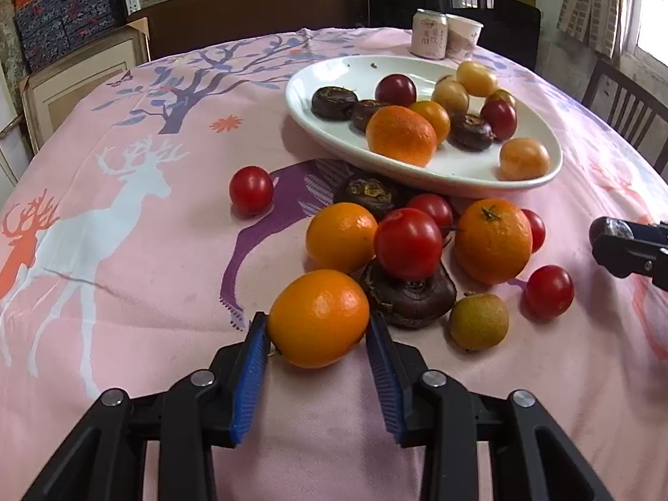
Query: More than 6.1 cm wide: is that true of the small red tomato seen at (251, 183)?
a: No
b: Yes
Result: a
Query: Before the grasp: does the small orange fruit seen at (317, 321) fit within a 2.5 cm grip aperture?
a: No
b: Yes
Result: a
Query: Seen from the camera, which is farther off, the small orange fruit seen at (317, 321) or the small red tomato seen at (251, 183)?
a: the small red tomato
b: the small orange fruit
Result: a
